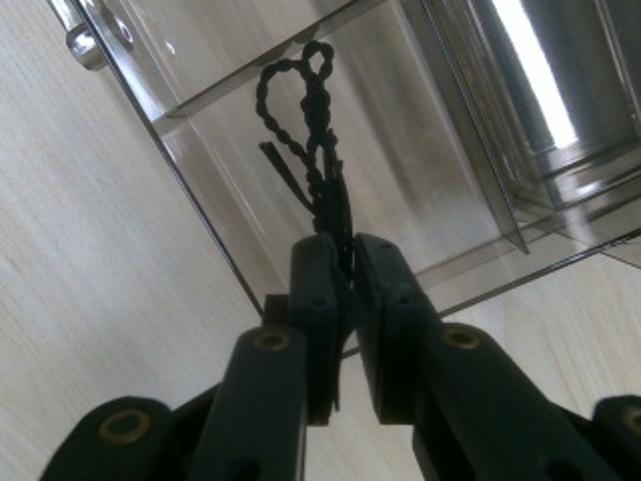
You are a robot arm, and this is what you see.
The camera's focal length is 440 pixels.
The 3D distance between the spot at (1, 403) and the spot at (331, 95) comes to 18.0 cm.
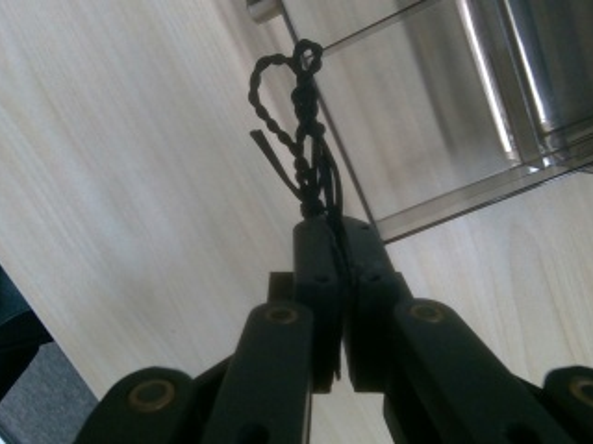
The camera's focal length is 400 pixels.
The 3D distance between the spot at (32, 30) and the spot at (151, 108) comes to 6.1 cm.
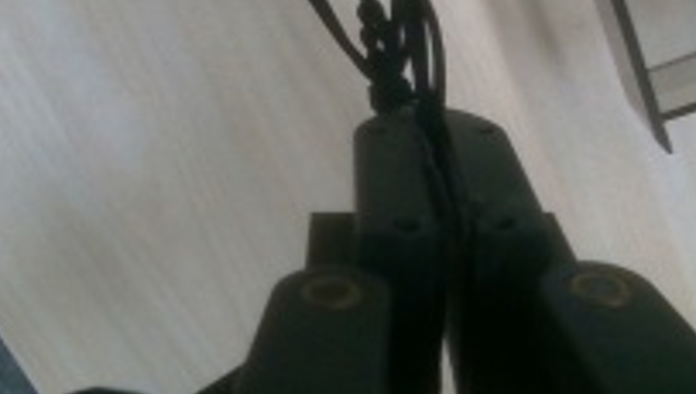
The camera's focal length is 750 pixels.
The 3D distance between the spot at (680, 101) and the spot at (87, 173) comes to 15.7 cm.
